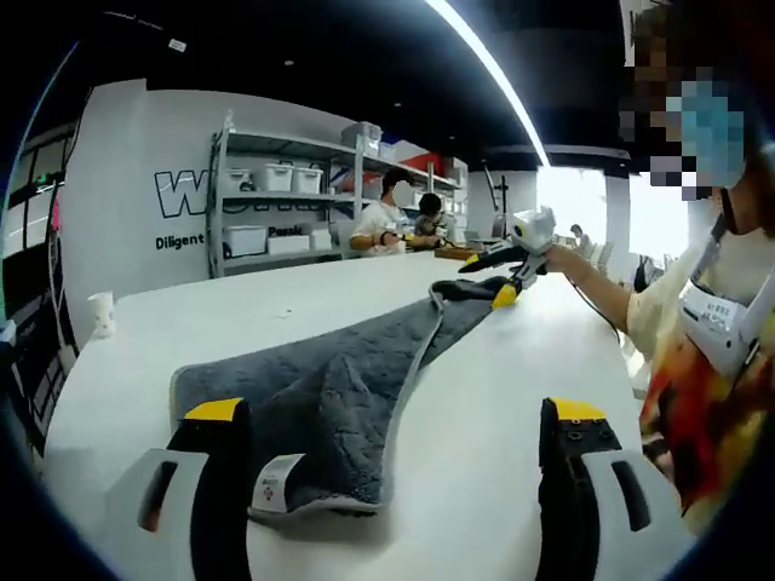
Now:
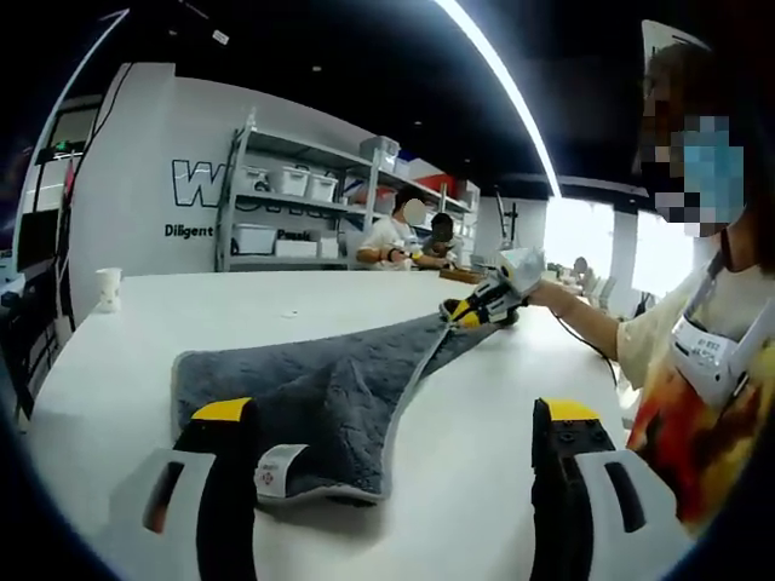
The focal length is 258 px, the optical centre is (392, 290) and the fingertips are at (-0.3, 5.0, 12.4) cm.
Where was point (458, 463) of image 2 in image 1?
[466, 457]
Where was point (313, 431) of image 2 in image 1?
[308, 438]
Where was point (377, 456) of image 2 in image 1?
[376, 460]
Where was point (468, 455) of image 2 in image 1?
[475, 448]
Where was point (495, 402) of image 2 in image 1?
[503, 385]
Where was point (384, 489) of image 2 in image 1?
[384, 495]
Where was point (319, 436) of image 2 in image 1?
[315, 443]
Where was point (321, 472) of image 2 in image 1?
[318, 483]
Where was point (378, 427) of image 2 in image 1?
[377, 427]
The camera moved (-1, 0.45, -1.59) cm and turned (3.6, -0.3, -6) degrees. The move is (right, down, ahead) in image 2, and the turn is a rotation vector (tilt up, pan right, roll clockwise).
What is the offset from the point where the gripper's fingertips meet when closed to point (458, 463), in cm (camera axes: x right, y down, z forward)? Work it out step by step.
Same point in image 1: (466, 457)
Lens distortion: large, but it has little effect on this depth
Without the rotation = (466, 457) rotated by (-3.6, 0.3, 6) degrees = (451, 489)
Disparity in y = 489 - 463 = 26 px
Pixels from centre = 489 - 290 = 199 px
Depth = (focal length · move down - pixels from centre · move ahead) / disparity = (258 · 0.45 - 199 · (-1.59)) / 26 = (116.1 - (-316.41)) / 26 = 432.51 / 26 = 16.6 cm
Right of the camera ≈ 5.3 cm
Down from the camera ≈ 13.8 cm
Offset = (right, down, depth) - fingertips = (5.3, 13.8, 16.6) - (-0.3, 5.0, 12.4) = (5.6, 8.8, 4.2) cm
Between the fingers? no
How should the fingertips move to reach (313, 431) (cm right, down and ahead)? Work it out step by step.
Same point in image 1: (308, 438)
Lens distortion: too large to triangulate
Estimated depth ≈ 17.2 cm
Right of the camera ≈ -6.2 cm
Down from the camera ≈ 11.0 cm
Offset = (right, down, depth) - fingertips = (-6.2, 11.0, 17.2) - (-0.3, 5.0, 12.4) = (-5.9, 6.0, 4.8) cm
Between the fingers? no
